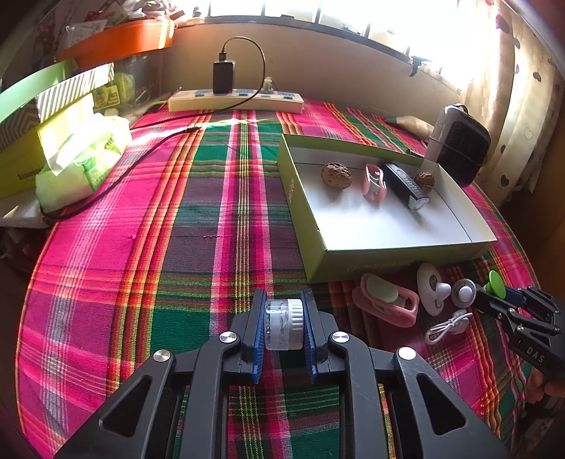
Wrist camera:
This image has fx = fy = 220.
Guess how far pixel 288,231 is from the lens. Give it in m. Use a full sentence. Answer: The camera is separated from pixel 288,231 by 0.17 m.
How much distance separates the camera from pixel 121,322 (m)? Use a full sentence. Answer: Pixel 121,322 lies at roughly 0.10 m from the camera.
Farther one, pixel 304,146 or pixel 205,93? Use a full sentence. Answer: Between pixel 205,93 and pixel 304,146, the one that lies farther from the camera is pixel 205,93.
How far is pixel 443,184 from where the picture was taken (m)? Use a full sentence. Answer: The distance between the camera and pixel 443,184 comes out to 0.24 m.
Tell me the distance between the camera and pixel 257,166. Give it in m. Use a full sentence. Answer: Pixel 257,166 lies at roughly 0.21 m from the camera.
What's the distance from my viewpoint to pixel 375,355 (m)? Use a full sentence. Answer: The distance between the lens and pixel 375,355 is 0.07 m.
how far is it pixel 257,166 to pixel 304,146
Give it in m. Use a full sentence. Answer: The Euclidean distance from pixel 257,166 to pixel 304,146 measures 0.05 m.
